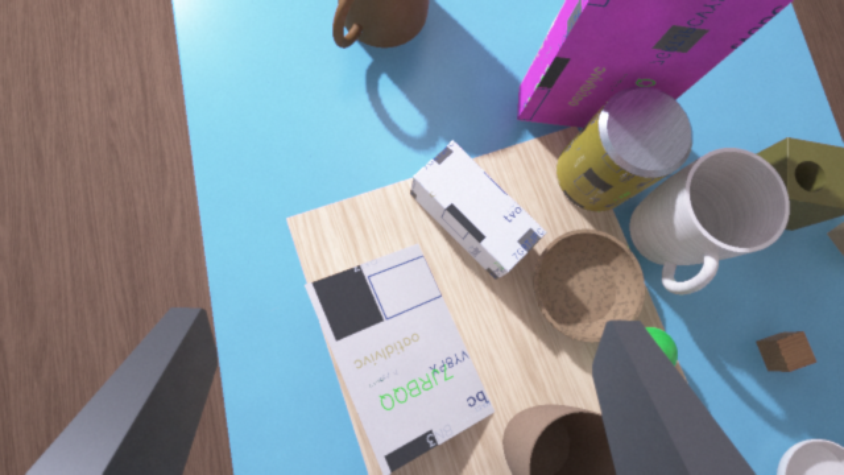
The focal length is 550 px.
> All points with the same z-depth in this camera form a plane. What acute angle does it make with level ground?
approx. 13 deg
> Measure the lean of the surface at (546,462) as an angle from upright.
approx. 90 deg
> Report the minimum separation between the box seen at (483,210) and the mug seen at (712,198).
approx. 9.0 centimetres
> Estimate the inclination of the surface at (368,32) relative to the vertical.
approx. 1 deg
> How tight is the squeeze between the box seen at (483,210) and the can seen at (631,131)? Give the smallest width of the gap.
approx. 5.6 centimetres
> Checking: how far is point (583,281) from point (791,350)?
approx. 18.4 centimetres
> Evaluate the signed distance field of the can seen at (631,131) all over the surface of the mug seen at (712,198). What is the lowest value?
approx. 0.6 centimetres
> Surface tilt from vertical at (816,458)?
approx. 90 deg
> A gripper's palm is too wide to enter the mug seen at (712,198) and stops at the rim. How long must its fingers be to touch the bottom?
approx. 10.4 centimetres
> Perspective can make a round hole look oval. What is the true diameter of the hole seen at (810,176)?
approx. 2.8 centimetres
